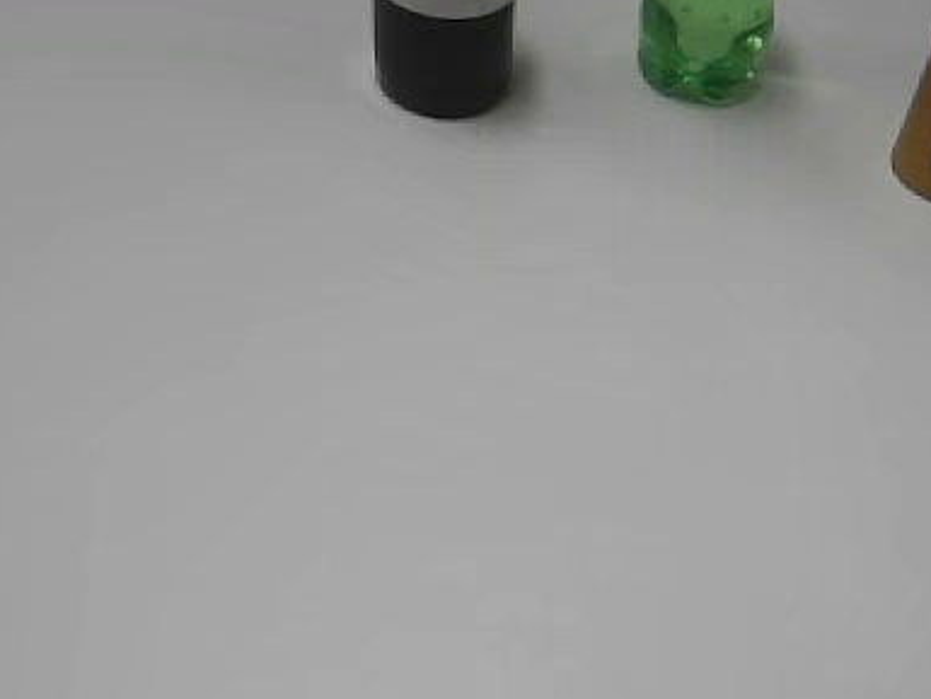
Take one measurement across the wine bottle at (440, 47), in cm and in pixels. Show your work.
True size ≈ 5.7 cm
Edge pixels: (373, 47), (513, 47)
Apparent size = 513 - 373 = 140 px
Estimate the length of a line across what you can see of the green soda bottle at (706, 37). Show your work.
True size ≈ 5.6 cm
Edge pixels: (640, 33), (771, 41)
Apparent size = sqrt((771 - 640)^2 + (41 - 33)^2) = 131 px
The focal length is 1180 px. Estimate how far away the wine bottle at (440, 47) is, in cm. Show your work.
Depth = focal length * true size / apparent size = 1180 * 5.7 / 140 = 48.0 cm
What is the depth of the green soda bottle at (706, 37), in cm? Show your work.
Depth = focal length * true size / apparent size = 1180 * 5.6 / 131 = 50.4 cm
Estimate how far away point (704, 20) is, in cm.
49.6
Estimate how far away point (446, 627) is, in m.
0.359
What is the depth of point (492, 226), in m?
0.469
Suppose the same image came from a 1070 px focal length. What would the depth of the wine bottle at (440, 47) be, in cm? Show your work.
Depth = focal length * true size / apparent size = 1070 * 5.7 / 140 = 43.6 cm
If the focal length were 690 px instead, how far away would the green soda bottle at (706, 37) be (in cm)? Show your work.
Depth = focal length * true size / apparent size = 690 * 5.6 / 131 = 29.5 cm
